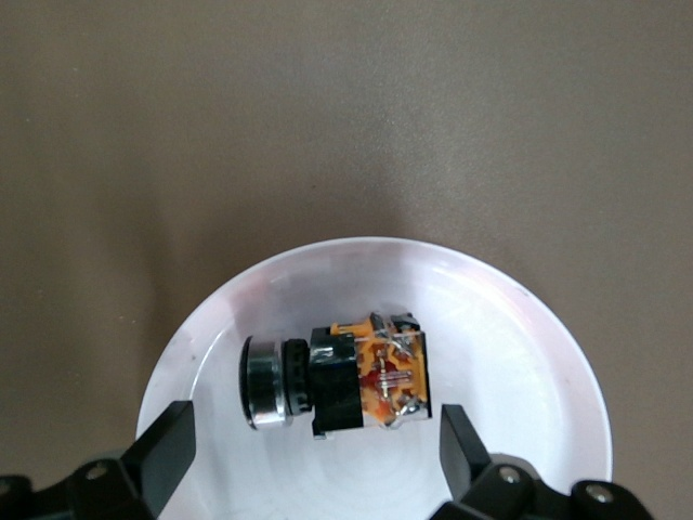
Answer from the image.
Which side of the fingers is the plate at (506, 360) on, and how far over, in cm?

Right by 7.4 cm

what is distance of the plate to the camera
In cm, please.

About 16.8 cm

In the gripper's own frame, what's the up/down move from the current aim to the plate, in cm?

Up by 2.0 cm

